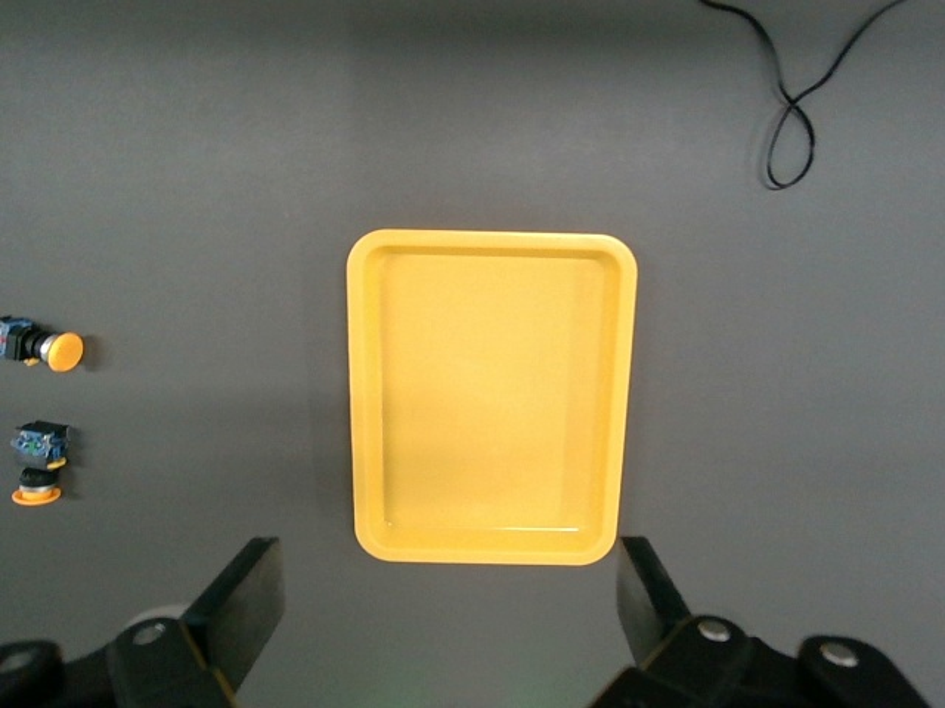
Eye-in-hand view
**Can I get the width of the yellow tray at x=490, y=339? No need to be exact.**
approximately 26cm

